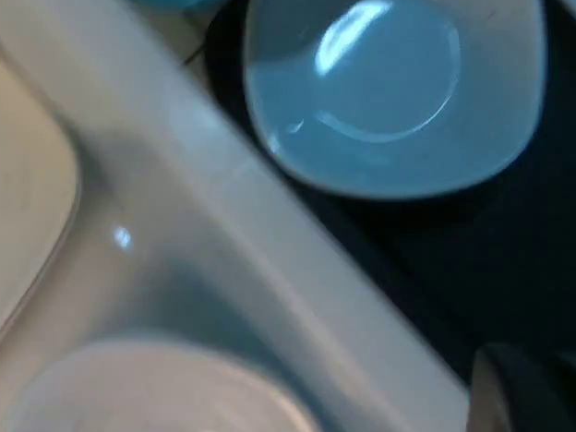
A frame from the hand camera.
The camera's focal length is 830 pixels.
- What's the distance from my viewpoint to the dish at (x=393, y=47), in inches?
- 15.1 in
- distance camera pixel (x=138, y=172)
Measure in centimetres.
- 27.7 cm
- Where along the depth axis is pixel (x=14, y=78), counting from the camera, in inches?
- 12.9 in
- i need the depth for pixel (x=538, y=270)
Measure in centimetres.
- 37.3 cm
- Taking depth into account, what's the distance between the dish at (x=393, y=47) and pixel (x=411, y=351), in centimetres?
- 19.4 cm
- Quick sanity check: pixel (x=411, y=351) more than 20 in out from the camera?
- nope
